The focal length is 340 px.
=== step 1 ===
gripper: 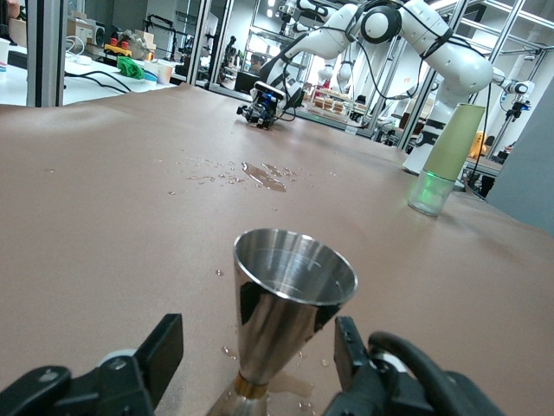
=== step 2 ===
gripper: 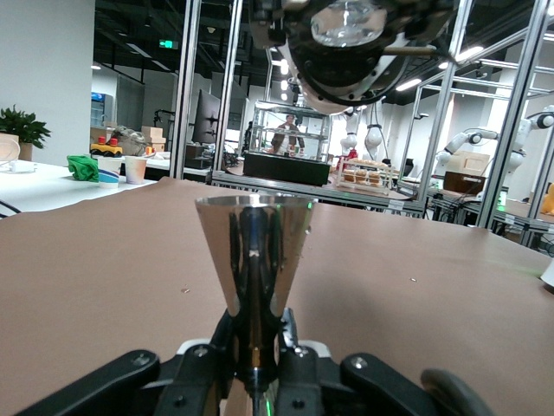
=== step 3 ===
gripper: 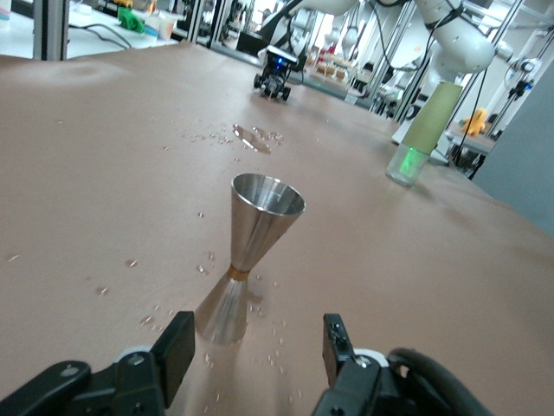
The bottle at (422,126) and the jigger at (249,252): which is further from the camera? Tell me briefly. The bottle is further away.
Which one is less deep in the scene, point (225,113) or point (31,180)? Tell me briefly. It's point (31,180).
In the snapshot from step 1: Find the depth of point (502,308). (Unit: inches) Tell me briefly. Looks like 16.1 inches.
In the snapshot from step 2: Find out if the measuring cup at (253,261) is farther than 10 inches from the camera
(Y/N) N
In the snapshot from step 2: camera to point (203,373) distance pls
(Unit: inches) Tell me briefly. 4.0 inches or so.
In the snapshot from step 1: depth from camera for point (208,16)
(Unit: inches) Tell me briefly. 62.3 inches or so.
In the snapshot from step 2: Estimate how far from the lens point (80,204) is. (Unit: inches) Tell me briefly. The camera is 28.0 inches from point (80,204).
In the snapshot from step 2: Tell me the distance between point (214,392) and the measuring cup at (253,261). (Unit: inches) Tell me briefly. I get 1.6 inches.
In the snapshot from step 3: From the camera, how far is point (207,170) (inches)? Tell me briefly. Looks like 19.1 inches.
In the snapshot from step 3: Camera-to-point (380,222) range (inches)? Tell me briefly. 21.4 inches from the camera.
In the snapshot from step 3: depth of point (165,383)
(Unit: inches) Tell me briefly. That's 4.7 inches.
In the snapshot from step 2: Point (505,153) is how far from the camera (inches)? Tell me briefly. Maybe 46.3 inches.
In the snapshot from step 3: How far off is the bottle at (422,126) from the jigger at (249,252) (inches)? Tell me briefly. ~26.1 inches
